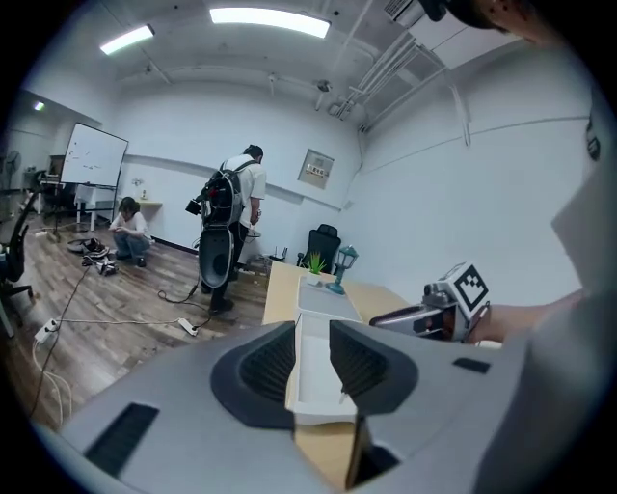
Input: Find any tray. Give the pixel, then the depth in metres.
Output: (315, 371), 0.26 m
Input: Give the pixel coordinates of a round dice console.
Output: Can't see any round dice console.
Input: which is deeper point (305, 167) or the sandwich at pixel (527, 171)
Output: No sandwich in view.
